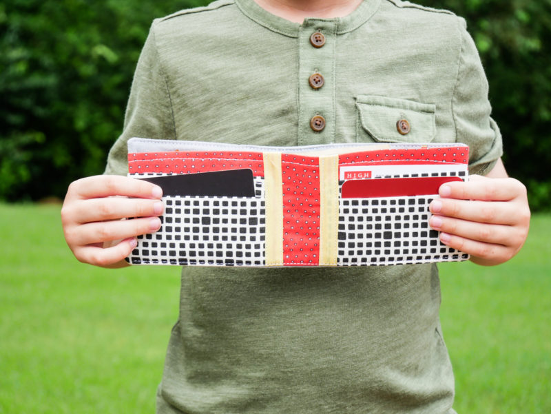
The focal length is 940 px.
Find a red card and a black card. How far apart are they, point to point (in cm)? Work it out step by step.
Red card: pixel (393, 187), depth: about 66.5 cm
Black card: pixel (207, 184), depth: about 66.1 cm
Gap in the image plane: about 13.1 cm
Depth gap = 66.5 - 66.1 = 0.4 cm
Straight-line distance = sqrt(gap in the image plane^2 + depth gap^2) = sqrt(13.1^2 + 0.4^2) = 13.1 cm
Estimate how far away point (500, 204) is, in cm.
65.6
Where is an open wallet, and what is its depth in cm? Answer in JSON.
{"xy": [295, 204], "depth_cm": 66.9}
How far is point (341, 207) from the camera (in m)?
0.667
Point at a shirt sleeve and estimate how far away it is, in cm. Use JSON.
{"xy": [475, 109], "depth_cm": 77.0}
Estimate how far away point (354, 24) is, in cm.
74.6
